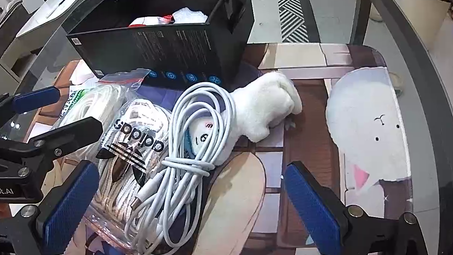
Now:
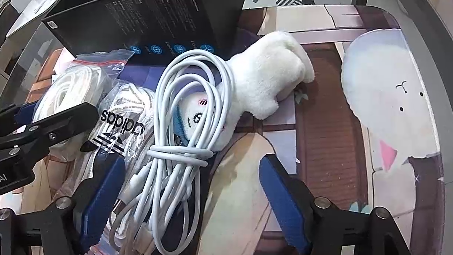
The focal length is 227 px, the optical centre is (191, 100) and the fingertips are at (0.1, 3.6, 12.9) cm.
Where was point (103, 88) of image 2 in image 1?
[121, 103]
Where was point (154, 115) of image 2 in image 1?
[169, 134]
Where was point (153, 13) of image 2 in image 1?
[172, 46]
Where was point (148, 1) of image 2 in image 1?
[169, 36]
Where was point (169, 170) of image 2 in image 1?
[178, 177]
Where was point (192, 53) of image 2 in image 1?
[203, 84]
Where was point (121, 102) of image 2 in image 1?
[137, 117]
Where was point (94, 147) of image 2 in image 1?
[110, 155]
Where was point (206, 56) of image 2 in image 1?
[214, 88]
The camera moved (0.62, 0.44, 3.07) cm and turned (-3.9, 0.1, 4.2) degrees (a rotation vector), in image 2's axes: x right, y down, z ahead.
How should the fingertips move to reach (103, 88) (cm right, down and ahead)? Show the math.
Match in image 1: (121, 103)
Lens distortion: too large to triangulate
Depth by eye ≈ 15.7 cm
Right of the camera ≈ -6.5 cm
Down from the camera ≈ -0.9 cm
From the fingertips = (right, down, depth) − fingertips = (-6.5, -0.9, 15.7) − (0.1, 3.6, 12.9) = (-6.6, -4.5, 2.8) cm
Would the fingertips close on that exact spot? no
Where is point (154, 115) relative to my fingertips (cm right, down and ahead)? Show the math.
Match in image 1: (169, 134)
Lens distortion: small
Without the rotation = (169, 134) rotated by (3.9, -0.1, -4.2) degrees = (171, 120)
Parallax in x = 171 − 154 = 17 px
Pixels from centre = 171 − 191 = -20 px
Depth = (focal length × move right − pixels from centre × move ahead) / parallax = (227 × 0.62 − (-20) × 3.07) / 17 = (140.74 − (-61.4)) / 17 = 202.14 / 17 = 11.9 cm
Right of the camera = (x − centre x) × depth / focal length = (154 − 191) × 11.9 / 227 = -1.9 cm
Down from the camera = (y − centre y) × depth / focal length = (115 − 100) × 11.9 / 227 = 0.8 cm
From the fingertips = (right, down, depth) − fingertips = (-1.9, 0.8, 11.9) − (0.1, 3.6, 12.9) = (-2.0, -2.8, -1.0) cm
Would the fingertips close on that exact spot? no
